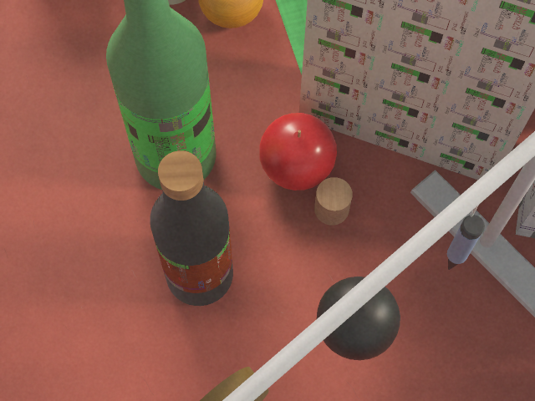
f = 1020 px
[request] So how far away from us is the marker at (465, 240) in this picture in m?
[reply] 0.723 meters
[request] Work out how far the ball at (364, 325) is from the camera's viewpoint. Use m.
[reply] 0.663 meters
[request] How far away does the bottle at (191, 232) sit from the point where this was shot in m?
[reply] 0.746 meters
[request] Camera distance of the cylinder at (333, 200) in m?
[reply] 0.892 meters
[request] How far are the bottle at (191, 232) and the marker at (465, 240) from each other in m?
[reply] 0.197 meters
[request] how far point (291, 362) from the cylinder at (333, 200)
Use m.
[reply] 0.300 meters
